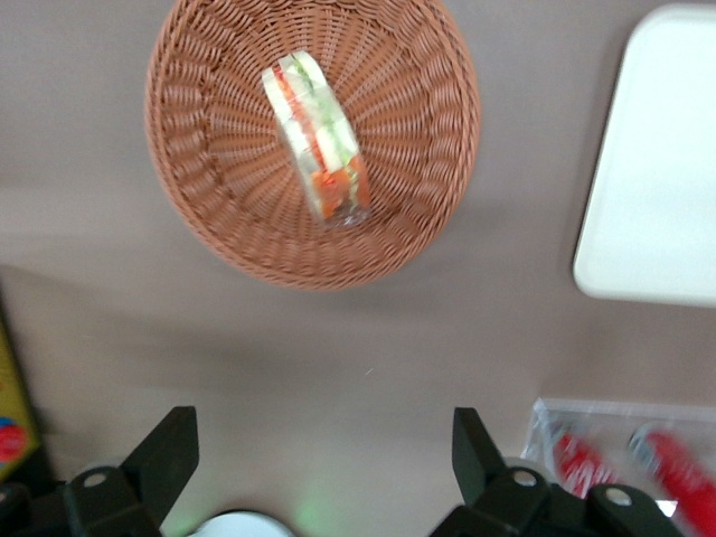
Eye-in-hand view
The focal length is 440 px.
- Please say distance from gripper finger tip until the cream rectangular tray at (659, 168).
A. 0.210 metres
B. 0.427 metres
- B.
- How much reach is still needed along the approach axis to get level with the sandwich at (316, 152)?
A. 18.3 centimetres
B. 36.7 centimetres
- A.
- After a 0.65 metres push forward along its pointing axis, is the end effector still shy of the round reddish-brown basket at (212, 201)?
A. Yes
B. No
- B.
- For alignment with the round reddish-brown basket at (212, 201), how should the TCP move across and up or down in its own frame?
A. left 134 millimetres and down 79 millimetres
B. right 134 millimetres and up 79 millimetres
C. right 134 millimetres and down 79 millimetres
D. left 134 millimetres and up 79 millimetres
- D.
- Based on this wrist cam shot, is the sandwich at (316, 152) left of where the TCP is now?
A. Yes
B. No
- A.
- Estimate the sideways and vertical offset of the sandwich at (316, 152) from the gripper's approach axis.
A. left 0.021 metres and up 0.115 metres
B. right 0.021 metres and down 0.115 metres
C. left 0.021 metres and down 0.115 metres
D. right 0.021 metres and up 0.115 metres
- A.
